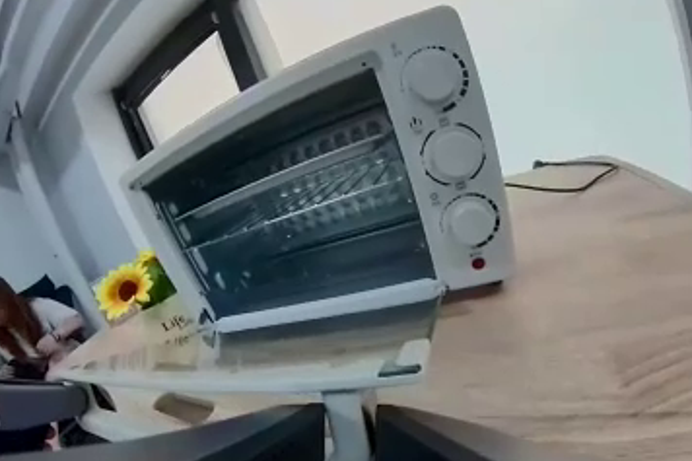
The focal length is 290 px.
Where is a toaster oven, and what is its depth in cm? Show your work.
Location: (343, 189)
Opposite edges: (279, 74), (370, 310)
Apparent size = √((370 - 279)² + (310 - 74)²) = 253 px
True size ≈ 25.1 cm
Distance from the camera = focal length × true size / apparent size = 290 × 25.1 / 253 = 28.8 cm
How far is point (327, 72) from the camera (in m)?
0.222
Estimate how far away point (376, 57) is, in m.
0.209
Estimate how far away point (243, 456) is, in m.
0.067
